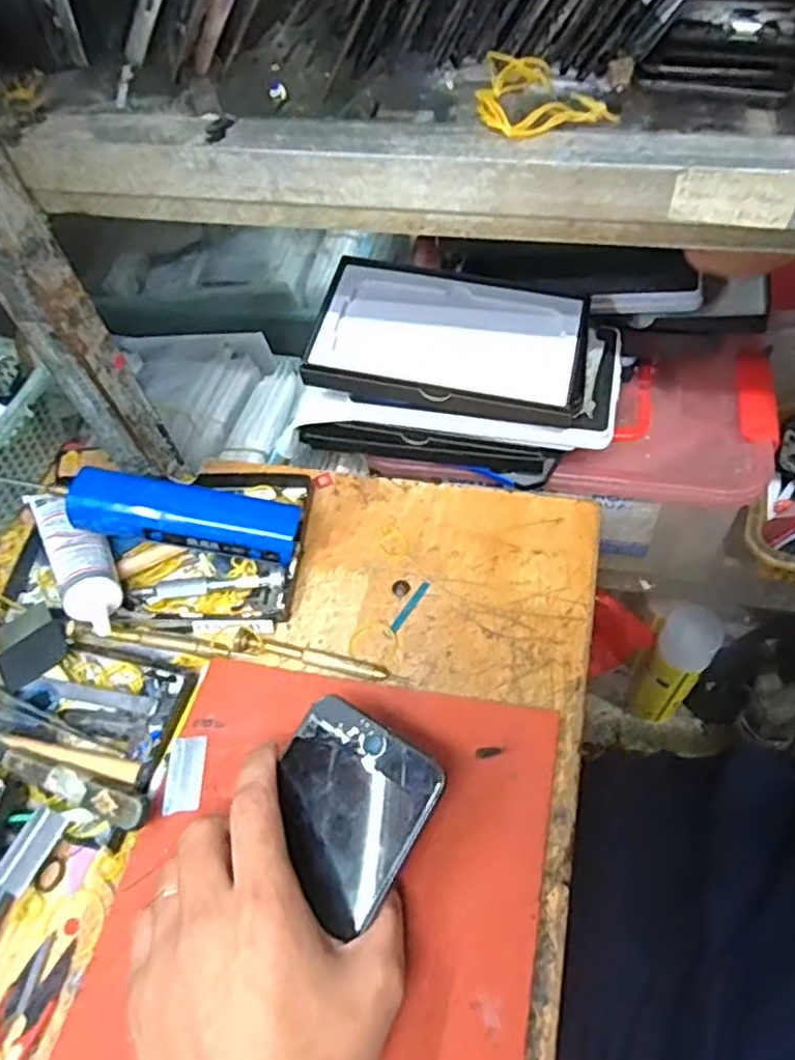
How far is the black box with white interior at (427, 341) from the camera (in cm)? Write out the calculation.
Endpoints: (317, 323), (586, 367)
Actual size ≈ 18.6 cm
Size in pixels = √((586 - 317)² + (367 - 323)²) = 273 px
Focal length ≈ 710 px
Distance from the camera = focal length · actual size / size in pixels = 710 · 18.6 / 273 = 48.4 cm
